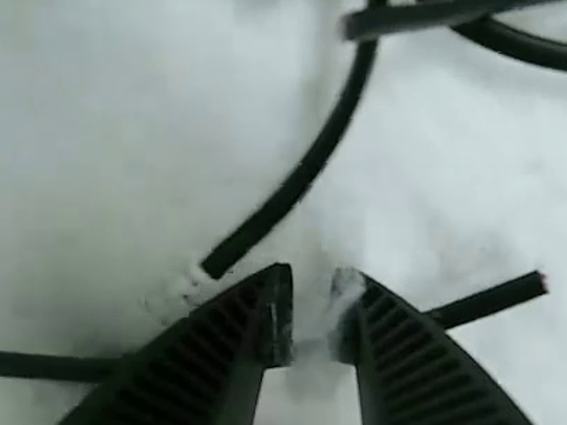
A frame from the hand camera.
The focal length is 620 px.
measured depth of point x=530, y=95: 0.11m
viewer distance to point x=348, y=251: 0.13m
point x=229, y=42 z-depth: 0.12m
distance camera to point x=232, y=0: 0.12m
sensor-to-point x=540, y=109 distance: 0.11m
